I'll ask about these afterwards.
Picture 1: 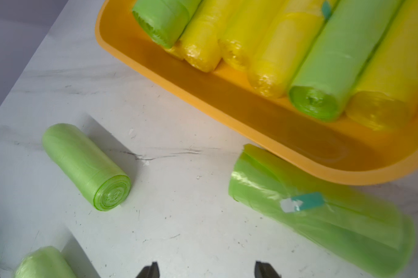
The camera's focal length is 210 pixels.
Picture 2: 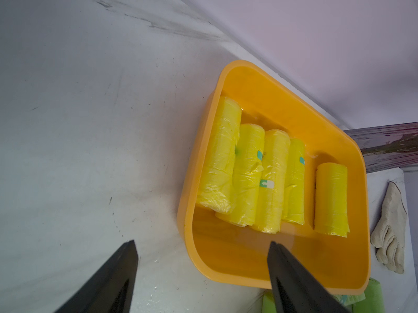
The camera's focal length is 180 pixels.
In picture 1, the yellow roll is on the right.
